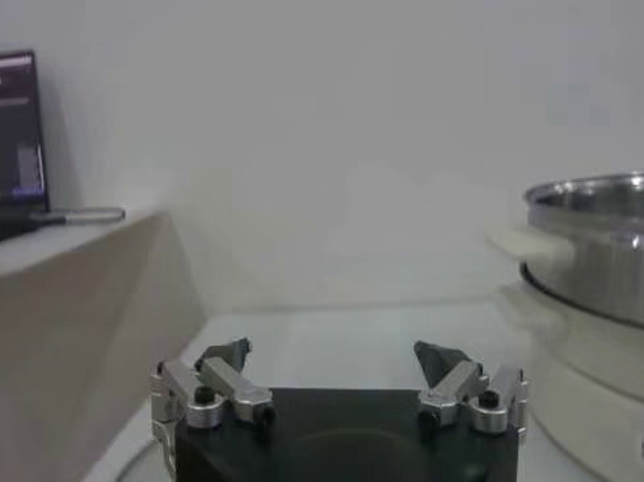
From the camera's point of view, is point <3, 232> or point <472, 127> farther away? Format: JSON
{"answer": "point <472, 127>"}
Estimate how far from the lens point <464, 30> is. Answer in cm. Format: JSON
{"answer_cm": 63.0}
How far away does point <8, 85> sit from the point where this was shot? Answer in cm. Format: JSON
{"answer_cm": 65.9}
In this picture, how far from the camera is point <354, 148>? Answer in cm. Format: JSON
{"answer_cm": 67.8}
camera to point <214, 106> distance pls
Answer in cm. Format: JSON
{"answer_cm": 67.8}
